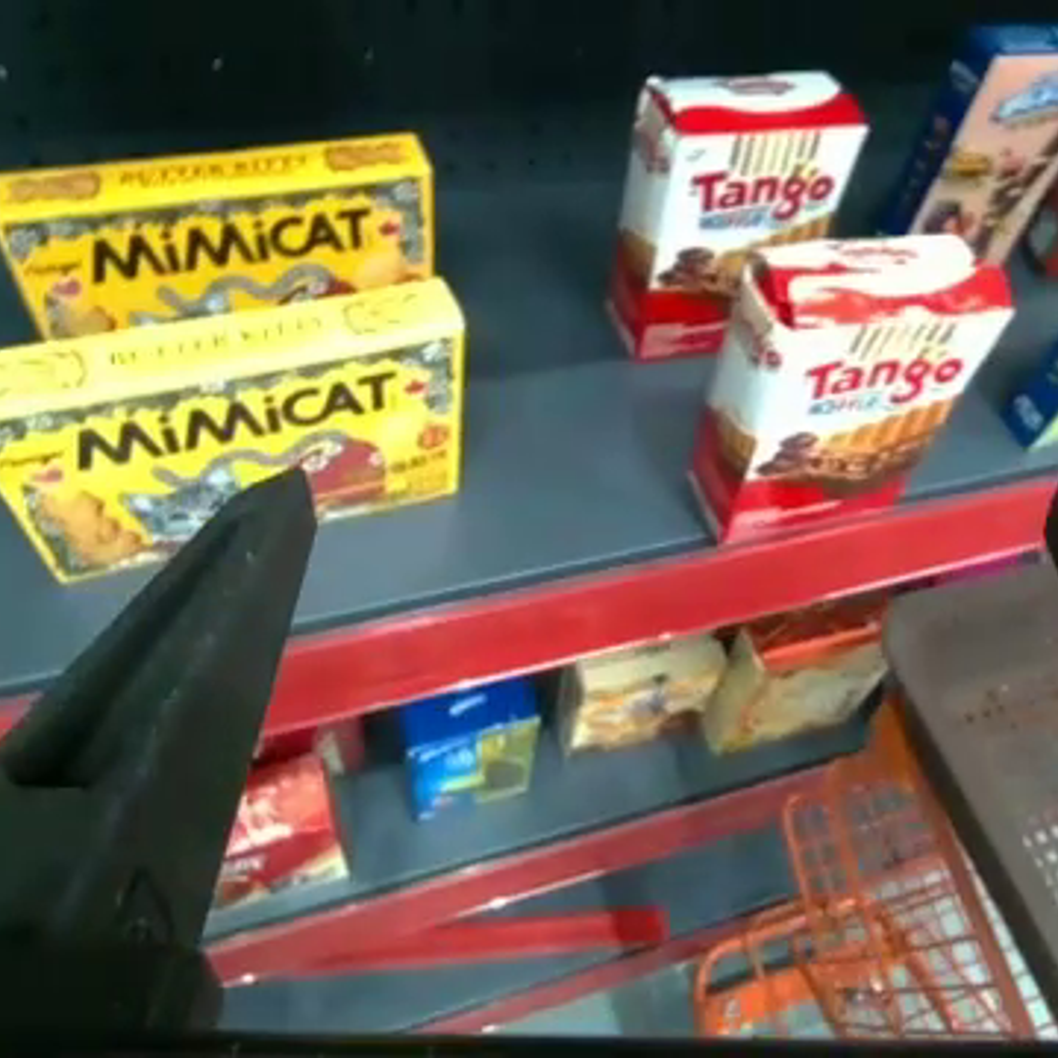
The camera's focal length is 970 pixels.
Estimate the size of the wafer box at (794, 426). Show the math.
Physical size ≈ 15.5 cm
Opposite edges: (724, 539), (915, 235)
Size in the image = √((915 - 724)² + (539 - 235)²) = 359 px
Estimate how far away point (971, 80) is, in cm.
50.0
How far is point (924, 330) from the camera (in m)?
0.379
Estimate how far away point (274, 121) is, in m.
0.538
